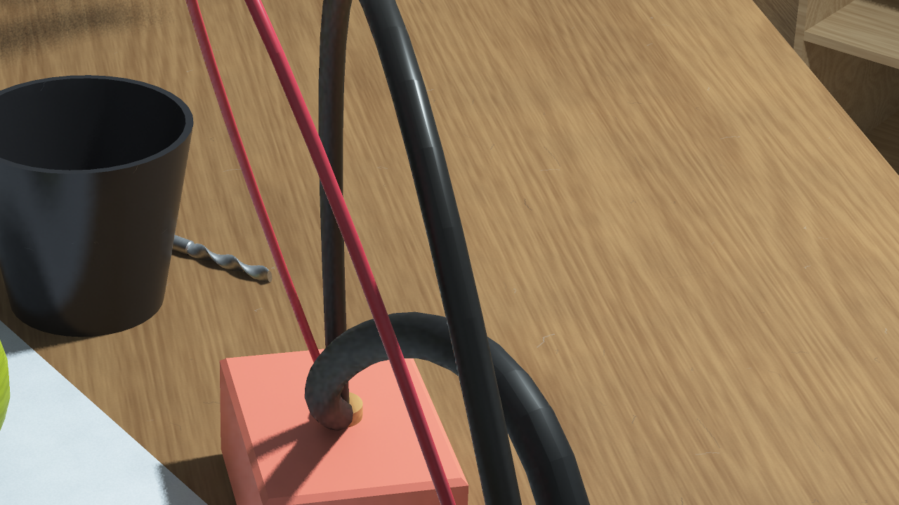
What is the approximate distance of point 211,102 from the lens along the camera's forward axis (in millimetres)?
1104

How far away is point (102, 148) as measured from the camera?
0.948m

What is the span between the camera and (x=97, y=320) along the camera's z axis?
910 millimetres

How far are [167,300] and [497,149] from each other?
198 mm

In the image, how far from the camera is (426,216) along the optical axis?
18.72 inches

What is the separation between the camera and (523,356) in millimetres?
913

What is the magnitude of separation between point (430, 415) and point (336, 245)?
91 mm

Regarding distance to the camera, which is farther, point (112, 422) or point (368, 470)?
point (112, 422)

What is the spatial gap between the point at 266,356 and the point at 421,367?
9.3cm

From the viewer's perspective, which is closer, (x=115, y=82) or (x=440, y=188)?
(x=440, y=188)

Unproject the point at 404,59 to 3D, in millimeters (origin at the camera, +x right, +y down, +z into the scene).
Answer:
(-9, -40, 493)

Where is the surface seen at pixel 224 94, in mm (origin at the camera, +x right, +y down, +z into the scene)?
(-63, -45, 662)

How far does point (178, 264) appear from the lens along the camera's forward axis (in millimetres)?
967

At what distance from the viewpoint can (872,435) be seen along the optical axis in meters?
0.872

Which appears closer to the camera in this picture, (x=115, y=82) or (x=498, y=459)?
(x=498, y=459)

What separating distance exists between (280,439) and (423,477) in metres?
0.052

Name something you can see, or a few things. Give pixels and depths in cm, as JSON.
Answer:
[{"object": "cup", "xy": [93, 219], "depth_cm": 88.0}]

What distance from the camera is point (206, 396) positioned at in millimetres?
880
